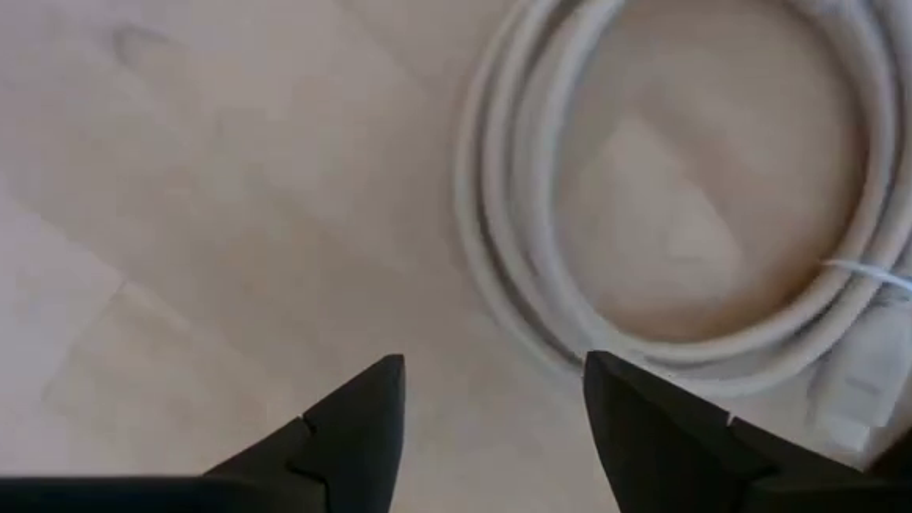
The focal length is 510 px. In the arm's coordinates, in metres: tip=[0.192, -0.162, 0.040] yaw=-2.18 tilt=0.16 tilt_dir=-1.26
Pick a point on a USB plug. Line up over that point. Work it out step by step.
USB plug: at (860, 385)
Where the gripper would land: (462, 308)
Error right in the picture ~ 0.147 m
Error up in the picture ~ -0.032 m
Picture right, in the arm's axes = (cos(yaw), sin(yaw)) = (cos(-2.18), sin(-2.18)) = (-0.572, -0.820)
Picture up, in the arm's axes = (-sin(yaw), cos(yaw)) = (0.820, -0.572)
Move = error right * picture right + error up * picture up = 0.147 * (-0.572, -0.820) + (-0.032) * (0.820, -0.572) = (-0.110, -0.102) m
New position = tip + move = (0.192, -0.162) + (-0.110, -0.102) = (0.082, -0.264) m
Distance to move = sqrt((-0.110)**2 + (-0.102)**2) = 0.150 m
Lined up before moving (within 0.02 m)? 0.150 >= 0.02, so no
